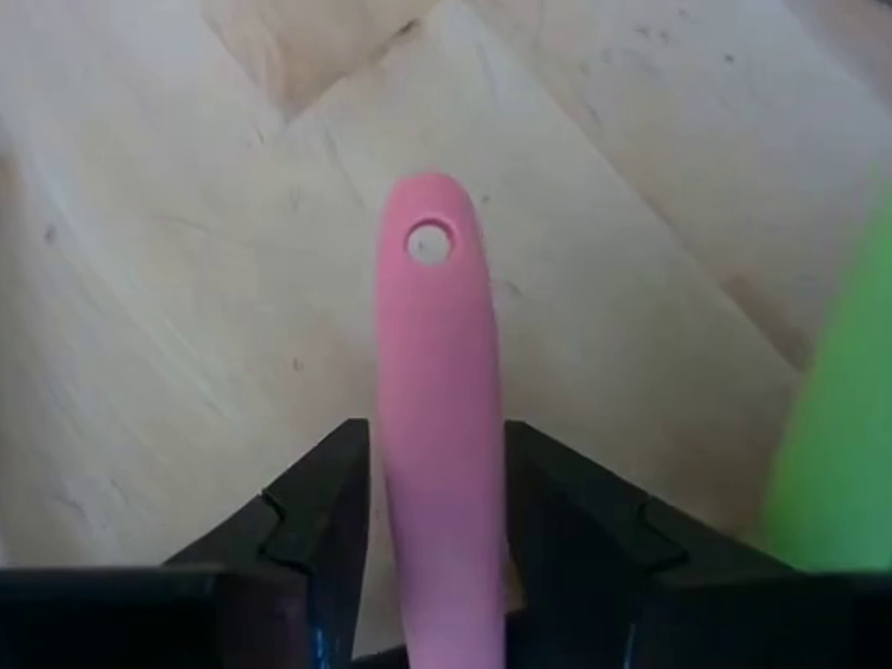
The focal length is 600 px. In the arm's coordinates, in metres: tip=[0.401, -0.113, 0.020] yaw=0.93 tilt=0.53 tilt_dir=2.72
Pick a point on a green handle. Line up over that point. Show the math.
Green handle: pixel (872, 372)
Spot straight below the gripper: (438, 444)
Gap right in the picture ~ 0.055 m
Gap up in the picture ~ 0.008 m
Picture right, in the arm's axes = (cos(yaw), sin(yaw)) = (cos(0.93), sin(0.93)) = (0.598, 0.802)
Picture up, in the arm's axes = (-sin(yaw), cos(yaw)) = (-0.802, 0.598)
Move = gap right * picture right + gap up * picture up = 0.055 * (0.598, 0.802) + 0.008 * (-0.802, 0.598) = (0.026, 0.049) m
New position = tip + move = (0.401, -0.113) + (0.026, 0.049) = (0.427, -0.064) m
Distance to move = sqrt(0.026**2 + 0.049**2) = 0.055 m
Lined up already (within 0.02 m)? 0.055 >= 0.02, so no
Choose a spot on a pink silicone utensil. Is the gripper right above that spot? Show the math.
Pink silicone utensil: pixel (432, 372)
Spot straight below the gripper: (438, 444)
Gap right in the picture ~ 0.001 m
Gap up in the picture ~ 0.011 m
Picture right, in the arm's axes = (cos(yaw), sin(yaw)) = (cos(0.93), sin(0.93)) = (0.598, 0.802)
Picture up, in the arm's axes = (-sin(yaw), cos(yaw)) = (-0.802, 0.598)
Move = gap right * picture right + gap up * picture up = 0.001 * (0.598, 0.802) + 0.011 * (-0.802, 0.598) = (-0.008, 0.007) m
New position = tip + move = (0.401, -0.113) + (-0.008, 0.007) = (0.393, -0.106) m
Distance to move = sqrt((-0.008)**2 + 0.007**2) = 0.011 m
Lined up (within 0.02 m)? 0.011 < 0.02, so yes
